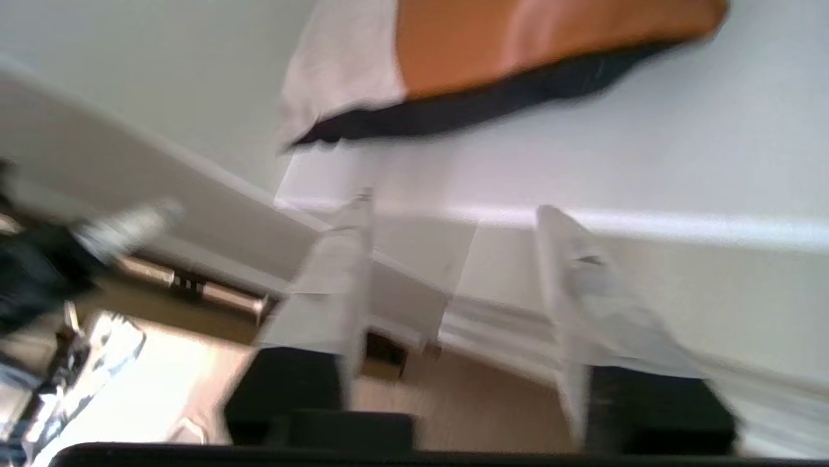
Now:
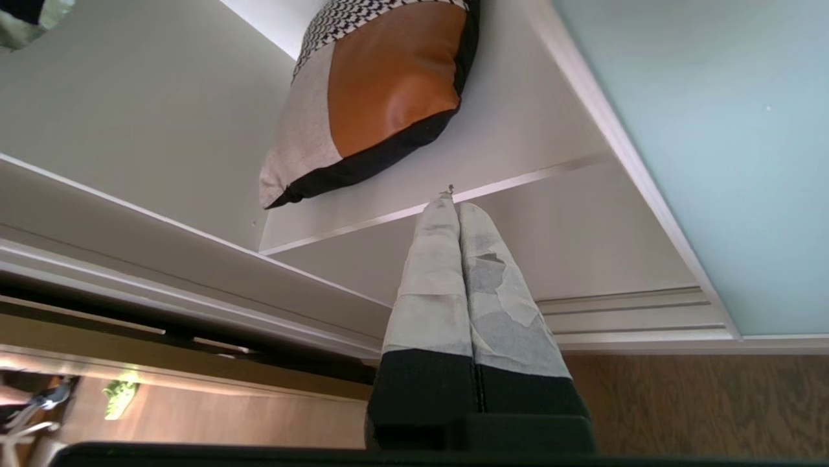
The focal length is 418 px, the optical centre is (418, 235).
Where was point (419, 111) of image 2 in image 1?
[592, 27]
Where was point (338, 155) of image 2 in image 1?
[401, 87]
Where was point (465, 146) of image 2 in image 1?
[656, 120]
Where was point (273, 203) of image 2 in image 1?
[297, 140]
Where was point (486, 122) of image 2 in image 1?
[721, 77]
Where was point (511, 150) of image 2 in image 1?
[790, 159]
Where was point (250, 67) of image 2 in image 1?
out of view
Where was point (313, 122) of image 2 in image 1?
[368, 19]
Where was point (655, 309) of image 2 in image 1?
out of view
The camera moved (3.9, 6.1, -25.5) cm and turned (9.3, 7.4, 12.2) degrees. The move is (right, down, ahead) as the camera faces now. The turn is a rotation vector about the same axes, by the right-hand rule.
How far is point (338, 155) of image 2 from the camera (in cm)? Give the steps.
Same point in image 1: (401, 87)
Lens distortion: small
Without the rotation = (401, 87) rotated by (-9.3, -7.4, -12.2) degrees = (325, 170)
Parallax in y = 170 - 155 = 15 px
Pixels from centre = 170 - 235 = -65 px
Depth = (focal length * move down - pixels from centre * move ahead) / parallax = (418 * 6.1 - (-65) * (-25.5)) / 15 = (2549.8 - 1657.5) / 15 = 892.3 / 15 = 59.5 cm
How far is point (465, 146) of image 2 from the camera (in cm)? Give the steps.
Same point in image 1: (656, 120)
Lens distortion: small
Without the rotation = (656, 120) rotated by (-9.3, -7.4, -12.2) degrees = (563, 157)
Parallax in x = 563 - 465 = 98 px
Pixels from centre = 563 - 418 = 145 px
Depth = (focal length * move right - pixels from centre * move ahead) / parallax = (418 * 3.9 - 145 * (-25.5)) / 98 = (1630.2 - (-3697.5)) / 98 = 5327.7 / 98 = 54.4 cm
